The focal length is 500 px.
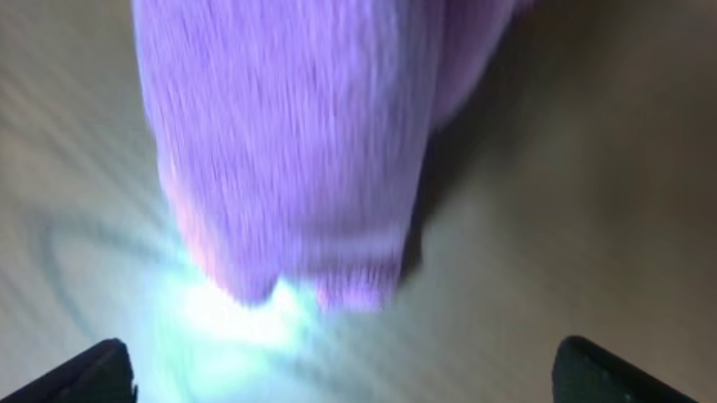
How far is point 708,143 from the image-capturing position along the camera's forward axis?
16.4 centimetres

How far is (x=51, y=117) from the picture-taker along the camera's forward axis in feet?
0.763

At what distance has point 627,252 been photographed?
0.569ft

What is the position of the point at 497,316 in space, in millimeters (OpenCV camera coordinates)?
(51, 43, 187)

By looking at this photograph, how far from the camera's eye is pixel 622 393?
75mm

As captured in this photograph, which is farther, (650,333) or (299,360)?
(299,360)

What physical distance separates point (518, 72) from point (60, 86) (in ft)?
0.676

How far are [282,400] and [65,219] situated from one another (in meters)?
0.137

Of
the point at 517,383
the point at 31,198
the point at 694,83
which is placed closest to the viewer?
the point at 694,83

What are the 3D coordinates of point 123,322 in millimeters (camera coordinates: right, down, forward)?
(-113, 58, 234)

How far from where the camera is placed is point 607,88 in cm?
17.0

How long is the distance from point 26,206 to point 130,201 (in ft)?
0.212

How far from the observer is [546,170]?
178 millimetres

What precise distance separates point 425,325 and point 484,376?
29mm

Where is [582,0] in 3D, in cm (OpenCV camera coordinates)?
(7.5, -6.8, 16.9)

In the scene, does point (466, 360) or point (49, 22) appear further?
point (49, 22)

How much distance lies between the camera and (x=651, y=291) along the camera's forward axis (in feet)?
0.567

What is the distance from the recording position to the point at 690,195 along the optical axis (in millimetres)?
167

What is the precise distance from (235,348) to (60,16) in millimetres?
176

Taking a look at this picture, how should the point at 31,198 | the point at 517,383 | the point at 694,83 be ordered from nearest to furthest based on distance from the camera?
the point at 694,83 → the point at 517,383 → the point at 31,198

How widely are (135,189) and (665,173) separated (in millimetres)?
212

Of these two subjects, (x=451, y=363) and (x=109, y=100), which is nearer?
(x=451, y=363)

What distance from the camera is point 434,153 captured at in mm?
187
